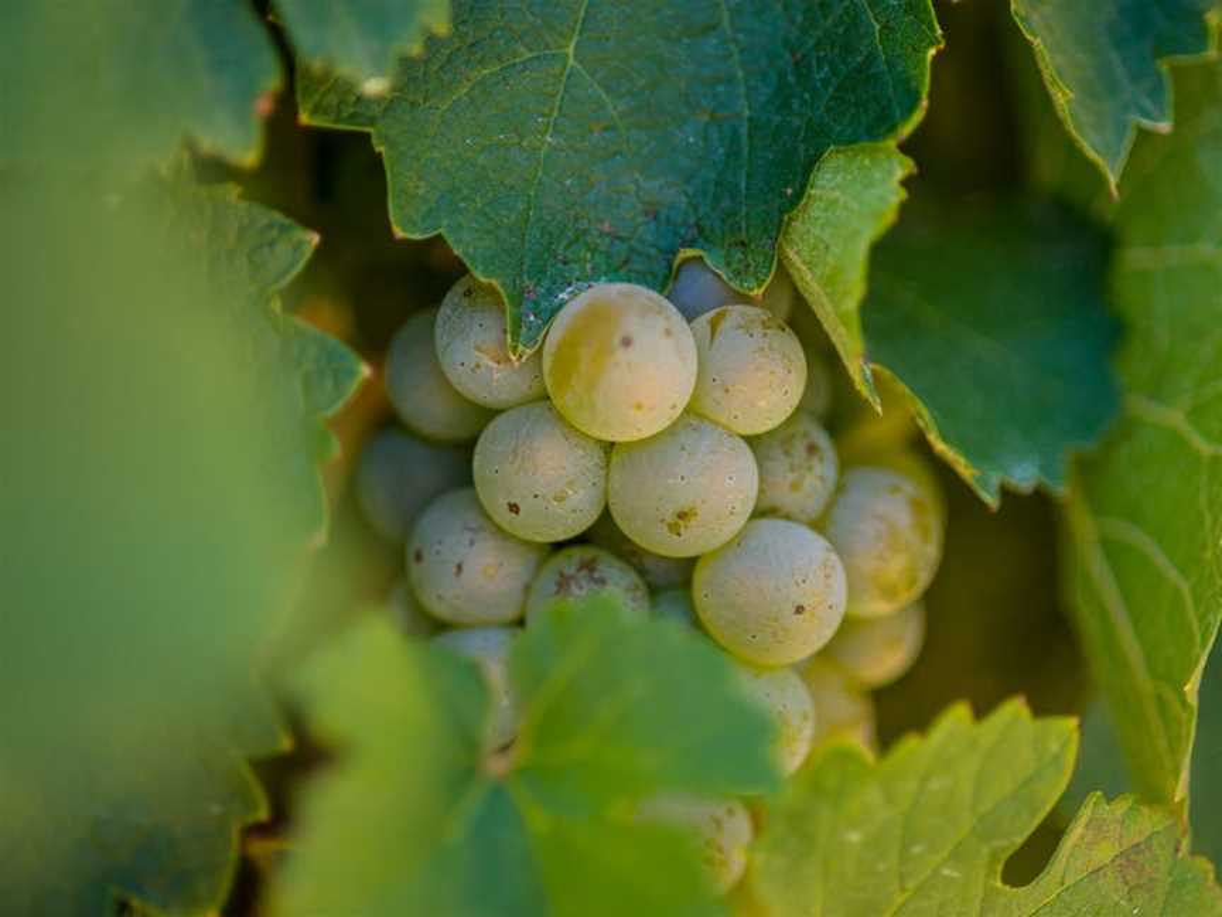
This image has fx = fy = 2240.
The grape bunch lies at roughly 0.216 m from the camera.
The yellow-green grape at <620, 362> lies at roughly 0.209 m from the camera.
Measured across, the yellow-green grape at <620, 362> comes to 0.014 m.
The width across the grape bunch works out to 0.058 m.
